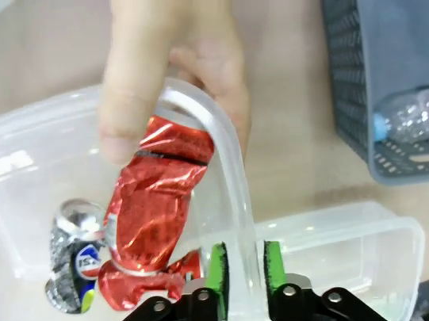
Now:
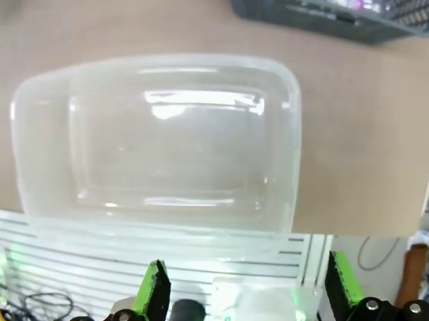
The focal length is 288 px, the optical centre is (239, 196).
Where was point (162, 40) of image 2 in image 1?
[269, 180]
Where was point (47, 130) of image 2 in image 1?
hidden
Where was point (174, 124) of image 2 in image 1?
[296, 250]
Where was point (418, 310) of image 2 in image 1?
on the gripper
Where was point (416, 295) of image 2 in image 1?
out of view
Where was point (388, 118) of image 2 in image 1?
out of view
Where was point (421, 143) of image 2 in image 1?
out of view
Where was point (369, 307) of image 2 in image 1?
on the gripper
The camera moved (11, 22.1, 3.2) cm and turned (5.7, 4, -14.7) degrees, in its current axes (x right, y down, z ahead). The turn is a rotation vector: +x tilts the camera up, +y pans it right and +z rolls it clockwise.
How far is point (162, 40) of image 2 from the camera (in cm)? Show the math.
Match in image 1: (269, 180)
Lens distortion: too large to triangulate
Estimated depth ≈ 32.1 cm
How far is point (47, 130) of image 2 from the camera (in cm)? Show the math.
Match in image 1: hidden, so can't triangulate
Estimated depth ≈ 31.8 cm
